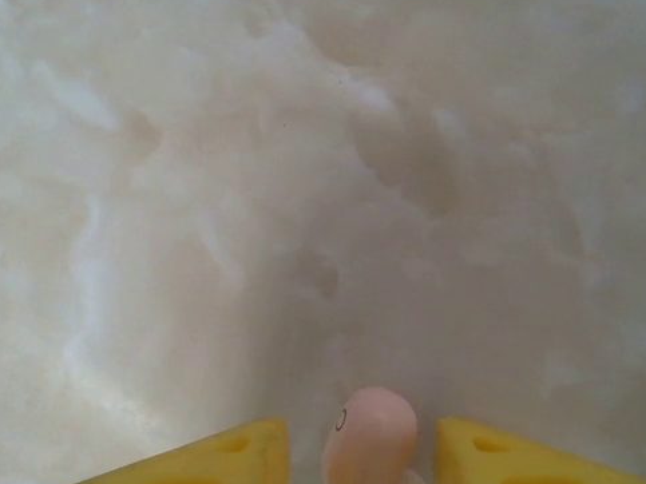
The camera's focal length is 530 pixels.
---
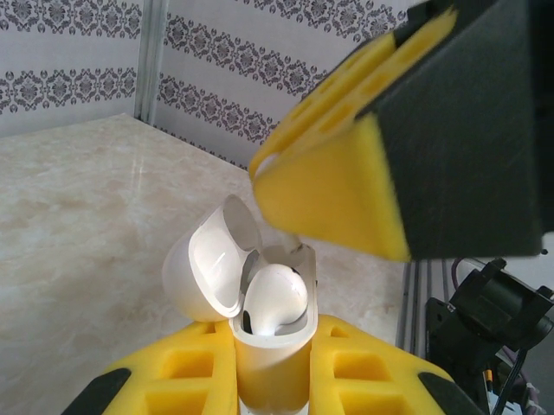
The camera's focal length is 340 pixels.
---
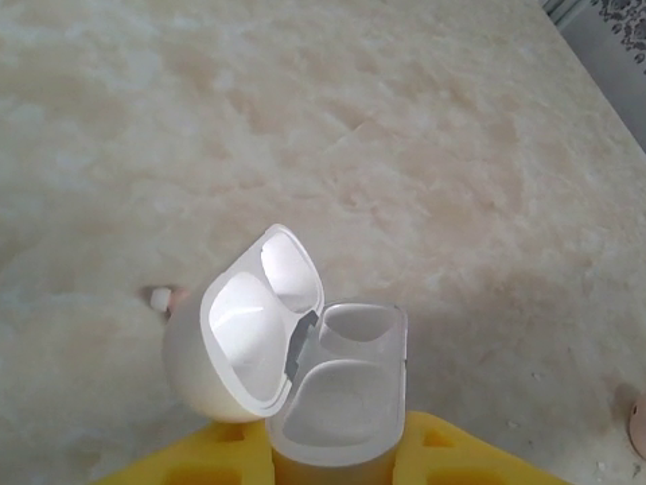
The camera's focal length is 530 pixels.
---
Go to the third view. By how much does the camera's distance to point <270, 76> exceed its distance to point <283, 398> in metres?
About 0.323 meters.
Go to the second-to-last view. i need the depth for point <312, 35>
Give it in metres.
It's roughly 0.658 meters from the lens.
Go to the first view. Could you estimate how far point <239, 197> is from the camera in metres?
0.117 meters.
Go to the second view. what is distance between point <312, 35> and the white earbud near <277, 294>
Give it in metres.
My estimate is 0.687 meters.
